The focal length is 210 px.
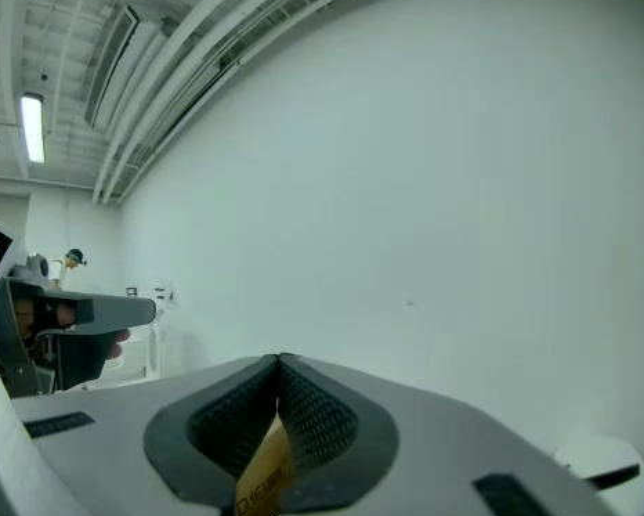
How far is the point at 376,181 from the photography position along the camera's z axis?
0.74m

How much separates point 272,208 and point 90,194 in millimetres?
3861

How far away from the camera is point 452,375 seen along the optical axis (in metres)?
0.61

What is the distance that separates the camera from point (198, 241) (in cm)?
124.1

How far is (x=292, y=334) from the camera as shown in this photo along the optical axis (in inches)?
35.03

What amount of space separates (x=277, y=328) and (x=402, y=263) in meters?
0.61

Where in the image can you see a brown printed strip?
(256, 479)

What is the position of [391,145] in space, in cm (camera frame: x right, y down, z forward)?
(26.7, -40.2, 70.7)

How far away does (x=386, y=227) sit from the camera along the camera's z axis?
28.51 inches

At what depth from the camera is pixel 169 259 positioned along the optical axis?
1463 millimetres

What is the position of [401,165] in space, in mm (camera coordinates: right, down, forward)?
(289, -320, 695)

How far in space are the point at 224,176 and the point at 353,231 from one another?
0.89 m

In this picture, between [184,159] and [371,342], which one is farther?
[184,159]

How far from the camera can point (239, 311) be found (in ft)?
3.43

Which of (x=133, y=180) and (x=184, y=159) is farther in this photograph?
(x=133, y=180)

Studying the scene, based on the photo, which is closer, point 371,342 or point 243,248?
point 371,342

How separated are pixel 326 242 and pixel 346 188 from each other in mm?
223

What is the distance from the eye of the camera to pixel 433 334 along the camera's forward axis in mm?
647
